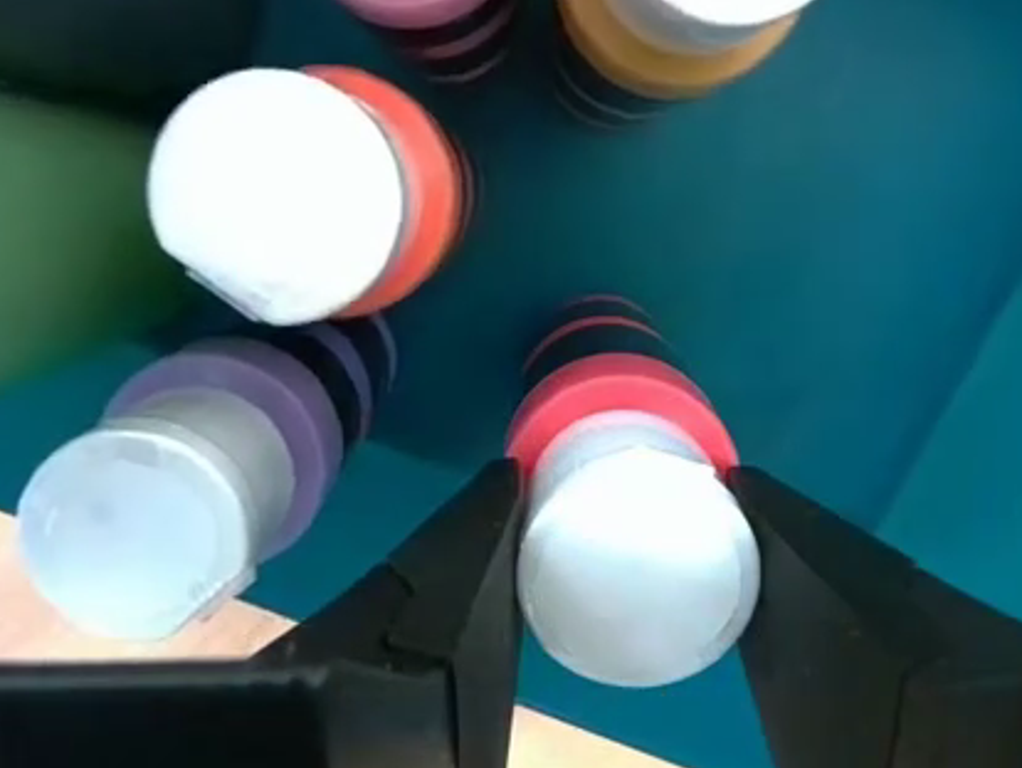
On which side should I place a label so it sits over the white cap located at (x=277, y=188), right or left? left
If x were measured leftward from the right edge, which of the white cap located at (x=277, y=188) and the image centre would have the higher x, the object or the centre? the object
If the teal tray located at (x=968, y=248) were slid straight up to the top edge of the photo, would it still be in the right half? yes
